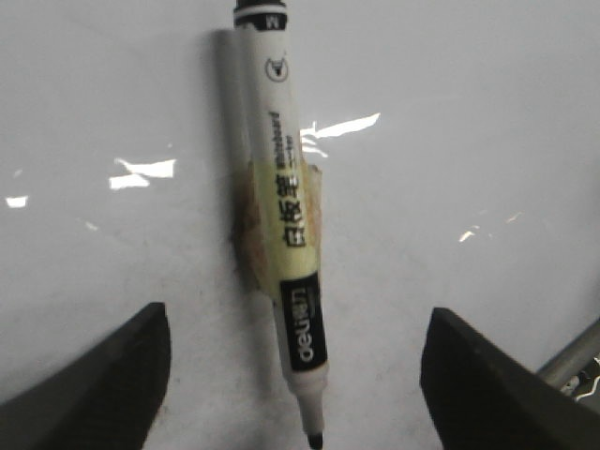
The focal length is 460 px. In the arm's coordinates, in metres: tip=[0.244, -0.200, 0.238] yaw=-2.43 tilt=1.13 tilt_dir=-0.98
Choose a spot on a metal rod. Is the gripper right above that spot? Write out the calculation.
Metal rod: at (572, 360)
Going straight down, the gripper lands at: (256, 409)
Error right in the image ≈ 0.194 m
Error up in the image ≈ 0.068 m
Image right, in the arm's axes = (cos(yaw), sin(yaw)) = (cos(-2.43), sin(-2.43)) = (-0.757, -0.653)
Image up, in the arm's axes = (-sin(yaw), cos(yaw)) = (0.653, -0.757)
Move = error right × image right + error up × image up = 0.194 × (-0.757, -0.653) + 0.068 × (0.653, -0.757) = (-0.102, -0.178) m
New position = tip + move = (0.244, -0.200) + (-0.102, -0.178) = (0.142, -0.378) m
Distance to move = √((-0.102)² + (-0.178)²) = 0.205 m
Lined up (within 0.02 m)? 0.205 ≥ 0.02, so no
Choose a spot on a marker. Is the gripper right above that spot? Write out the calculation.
Marker: at (280, 187)
Going straight down, the gripper lands at: (256, 409)
Error right in the image ≈ -0.011 m (as if seen from straight overhead; perspective puts the point's pixel right of the landing spot)
Error up in the image ≈ 0.033 m
Image right, in the arm's axes = (cos(yaw), sin(yaw)) = (cos(-2.43), sin(-2.43)) = (-0.757, -0.653)
Image up, in the arm's axes = (-sin(yaw), cos(yaw)) = (0.653, -0.757)
Move = error right × image right + error up × image up = -0.011 × (-0.757, -0.653) + 0.033 × (0.653, -0.757) = (0.030, -0.018) m
New position = tip + move = (0.244, -0.200) + (0.030, -0.018) = (0.274, -0.218) m
Distance to move = √(0.030² + (-0.018)²) = 0.035 m
Lined up (within 0.02 m)? 0.035 ≥ 0.02, so no
